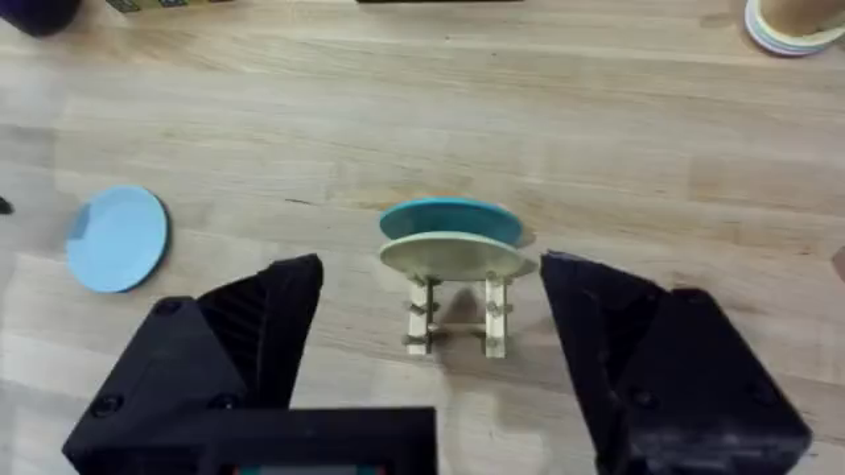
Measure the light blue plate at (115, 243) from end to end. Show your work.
Real span ≈ 11.7 cm
Edges: (77, 279), (156, 199)
Apparent span = √((156 − 77)² + (279 − 199)²) = 112 px
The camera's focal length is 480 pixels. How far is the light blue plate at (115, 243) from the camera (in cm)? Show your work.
Distance = focal length × real span / apparent span = 480 × 11.7 / 112 = 50.1 cm
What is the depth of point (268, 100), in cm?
51.9
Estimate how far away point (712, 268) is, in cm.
40.9
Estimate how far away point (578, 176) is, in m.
0.445
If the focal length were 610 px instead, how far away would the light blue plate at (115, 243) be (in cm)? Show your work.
Distance = focal length × real span / apparent span = 610 × 11.7 / 112 = 63.7 cm
